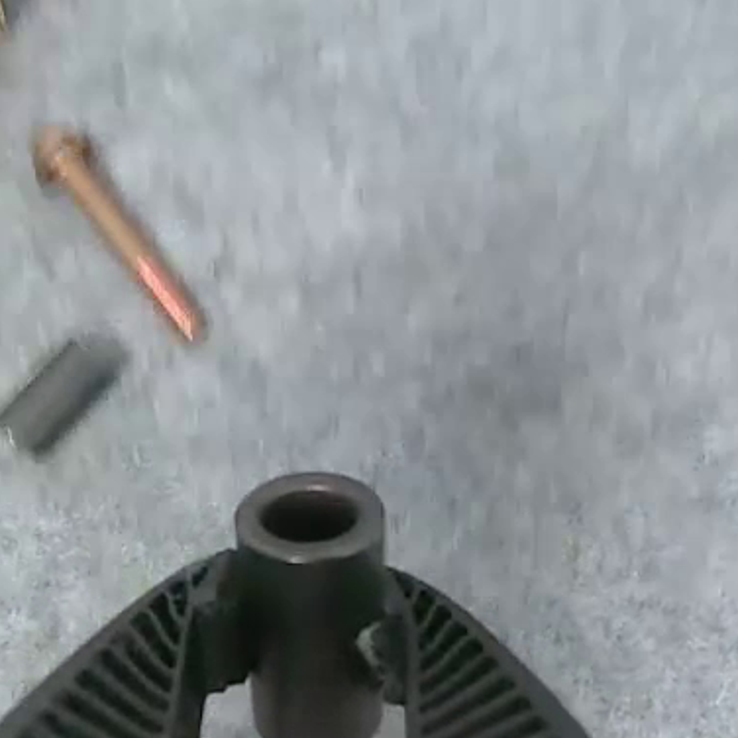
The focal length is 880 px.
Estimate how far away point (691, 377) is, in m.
0.290
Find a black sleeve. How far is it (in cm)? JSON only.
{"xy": [307, 627], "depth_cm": 11.9}
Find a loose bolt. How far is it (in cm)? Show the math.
Position in the image: (116, 234)
Edge pixels: (39, 130), (206, 319)
Size in pixels = √((206 − 39)² + (319 − 130)²) = 252 px
True size ≈ 7.4 cm
Depth = focal length × true size / size in pixels = 880 × 7.4 / 252 = 25.8 cm
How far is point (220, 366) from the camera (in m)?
0.275
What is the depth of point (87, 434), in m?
0.266
